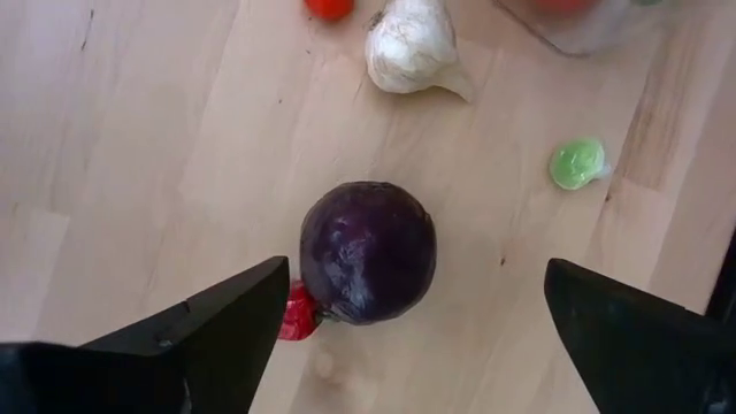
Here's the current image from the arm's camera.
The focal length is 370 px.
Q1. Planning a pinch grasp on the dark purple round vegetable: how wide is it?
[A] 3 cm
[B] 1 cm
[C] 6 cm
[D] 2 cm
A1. C

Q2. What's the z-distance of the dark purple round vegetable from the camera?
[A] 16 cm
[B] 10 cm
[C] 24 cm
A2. A

